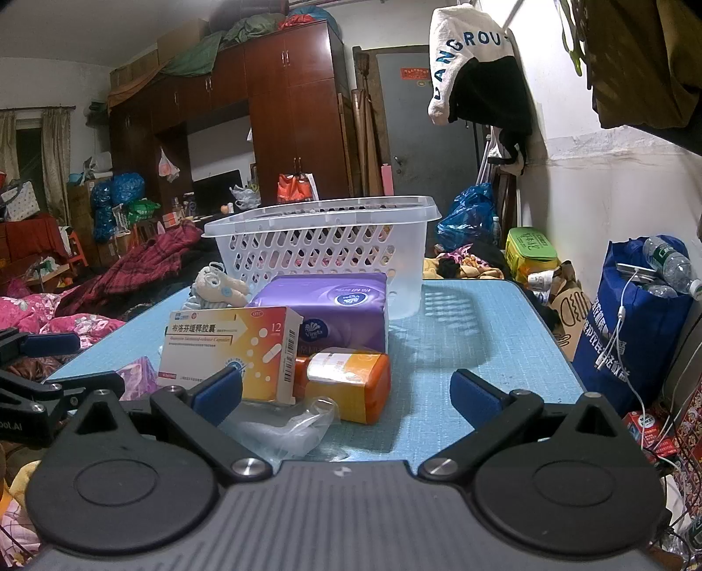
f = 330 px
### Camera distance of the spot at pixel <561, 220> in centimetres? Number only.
99

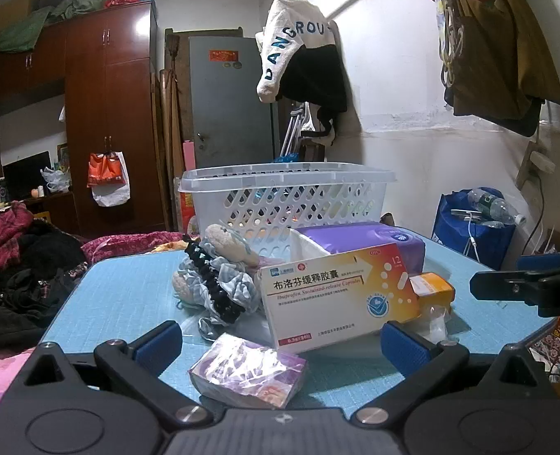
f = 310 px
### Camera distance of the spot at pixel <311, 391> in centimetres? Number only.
19

